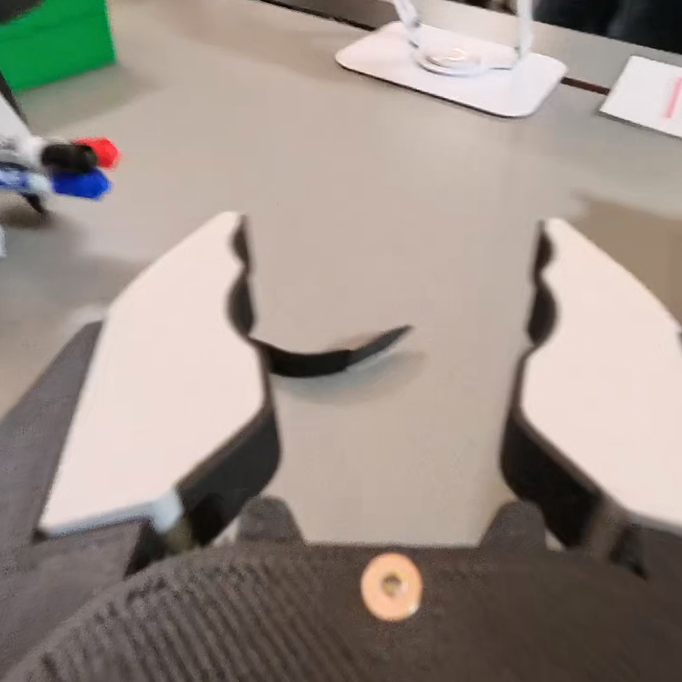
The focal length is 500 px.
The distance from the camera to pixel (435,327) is 28.9 cm.
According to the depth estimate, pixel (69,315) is 30.2 cm from the camera.
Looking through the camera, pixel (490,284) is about 30.7 cm away.
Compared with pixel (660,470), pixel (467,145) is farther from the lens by 33.6 cm.
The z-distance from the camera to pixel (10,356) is 28.6 cm.
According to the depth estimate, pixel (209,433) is 7.6 cm from the camera.
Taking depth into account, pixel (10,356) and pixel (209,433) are 25.8 cm apart.
